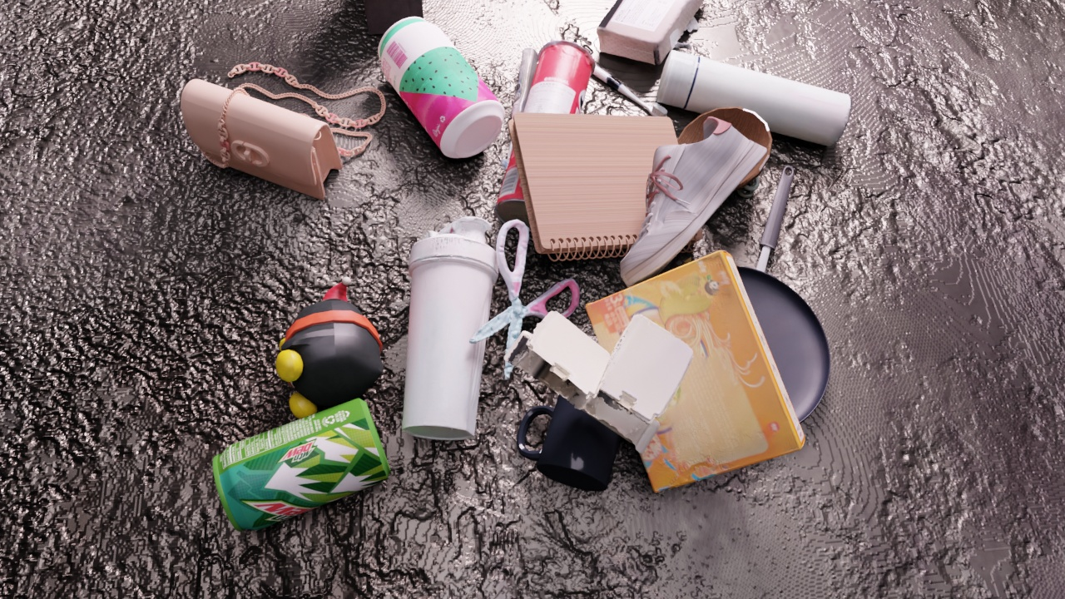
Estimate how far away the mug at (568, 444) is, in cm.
75.9
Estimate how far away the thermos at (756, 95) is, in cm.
95.2
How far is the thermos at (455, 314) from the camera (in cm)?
78.2
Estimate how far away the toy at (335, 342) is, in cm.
76.5
